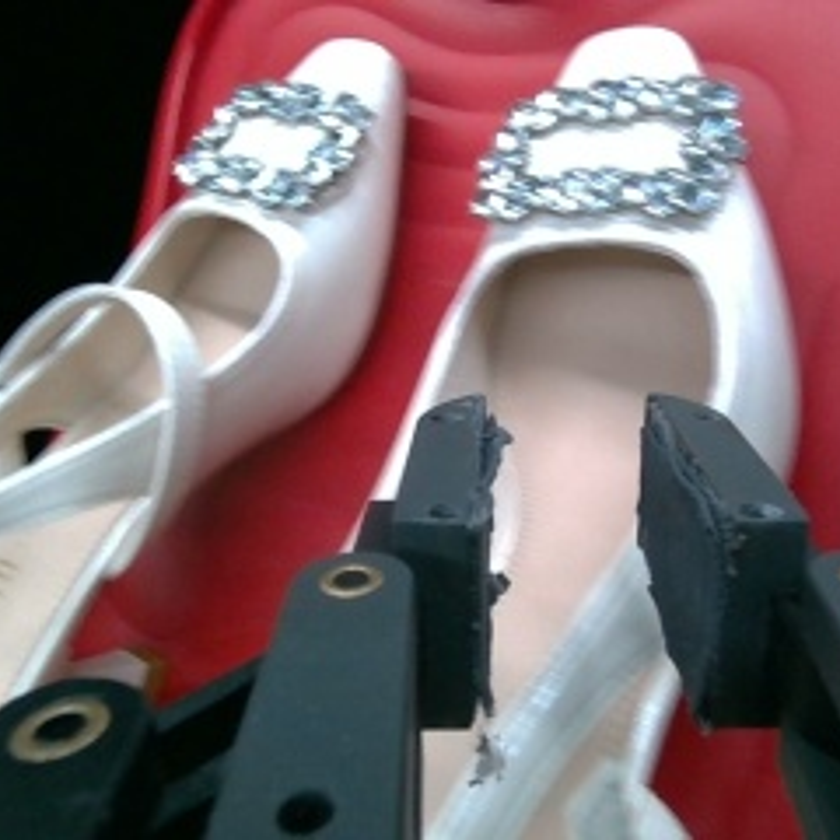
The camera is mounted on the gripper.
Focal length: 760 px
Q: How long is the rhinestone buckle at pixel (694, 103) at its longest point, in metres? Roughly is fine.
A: ~0.06 metres.
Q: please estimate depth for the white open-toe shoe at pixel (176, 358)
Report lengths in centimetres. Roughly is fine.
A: ~18 centimetres.
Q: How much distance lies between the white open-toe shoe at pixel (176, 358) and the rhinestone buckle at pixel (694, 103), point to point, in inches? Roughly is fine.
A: ~5 inches.
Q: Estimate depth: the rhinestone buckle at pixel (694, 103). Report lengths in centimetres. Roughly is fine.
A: ~17 centimetres.
